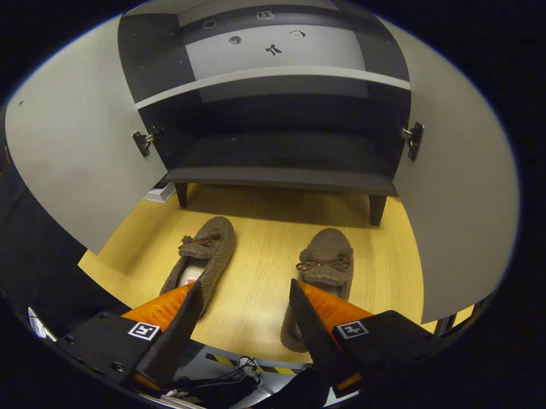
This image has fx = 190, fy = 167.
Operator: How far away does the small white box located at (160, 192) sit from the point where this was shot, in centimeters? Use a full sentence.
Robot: The depth of the small white box located at (160, 192) is 45.2 cm.
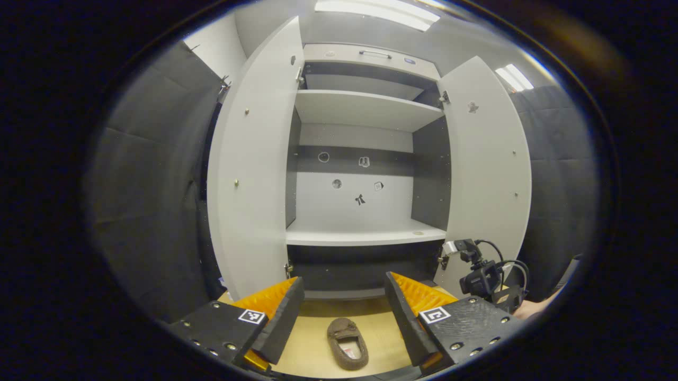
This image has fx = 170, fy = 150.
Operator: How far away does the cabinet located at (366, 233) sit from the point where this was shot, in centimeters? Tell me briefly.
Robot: The depth of the cabinet located at (366, 233) is 42.9 cm.
